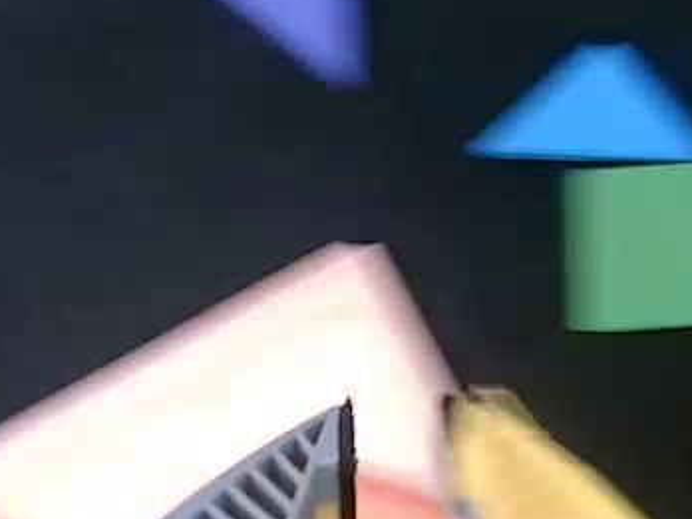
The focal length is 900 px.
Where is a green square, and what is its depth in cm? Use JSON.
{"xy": [663, 239], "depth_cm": 19.3}
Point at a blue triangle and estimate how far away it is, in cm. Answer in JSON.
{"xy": [601, 106], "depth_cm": 19.4}
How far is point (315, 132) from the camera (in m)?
0.205
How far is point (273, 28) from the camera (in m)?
0.204
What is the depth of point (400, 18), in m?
0.204
